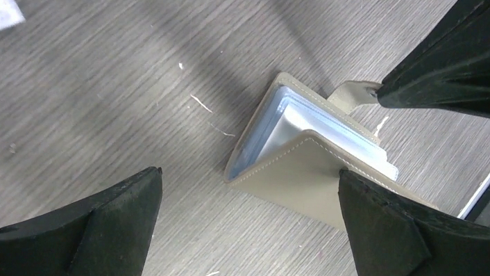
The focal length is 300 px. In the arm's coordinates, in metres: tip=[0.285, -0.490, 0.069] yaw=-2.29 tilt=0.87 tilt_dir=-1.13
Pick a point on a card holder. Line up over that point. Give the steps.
Card holder: pixel (302, 141)
Spot straight below the gripper: (219, 159)
Offset right in the image ≈ 0.017 m
Offset up in the image ≈ 0.018 m
Image right, in the arm's axes = (cos(yaw), sin(yaw)) = (cos(-2.29), sin(-2.29)) = (-0.659, -0.752)
Image up, in the arm's axes = (-sin(yaw), cos(yaw)) = (0.752, -0.659)
Move = offset right * image right + offset up * image up = 0.017 * (-0.659, -0.752) + 0.018 * (0.752, -0.659) = (0.002, -0.025) m
Goal = tip + move = (0.285, -0.490) + (0.002, -0.025) = (0.287, -0.515) m
Distance to move = sqrt(0.002^2 + (-0.025)^2) = 0.025 m
Lined up before moving (within 0.02 m)? 0.025 >= 0.02, so no
